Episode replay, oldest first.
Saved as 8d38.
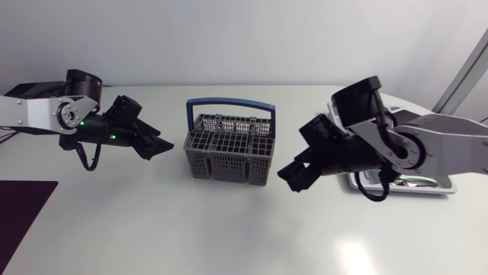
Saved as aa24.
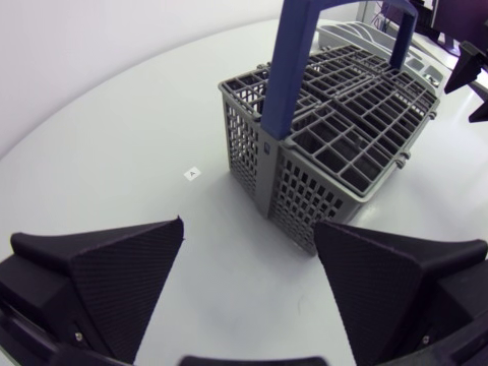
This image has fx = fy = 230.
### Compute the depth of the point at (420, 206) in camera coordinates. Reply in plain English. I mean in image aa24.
Roughly 243 millimetres from the viewpoint.

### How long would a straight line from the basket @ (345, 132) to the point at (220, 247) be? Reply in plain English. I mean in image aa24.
~158 millimetres

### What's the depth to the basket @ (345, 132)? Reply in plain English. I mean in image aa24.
Its depth is about 146 millimetres.

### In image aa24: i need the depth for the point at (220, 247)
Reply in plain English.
I'd estimate 225 millimetres.

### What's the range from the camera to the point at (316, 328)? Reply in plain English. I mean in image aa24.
Close to 175 millimetres.

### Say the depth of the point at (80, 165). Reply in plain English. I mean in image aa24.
I'd estimate 285 millimetres.

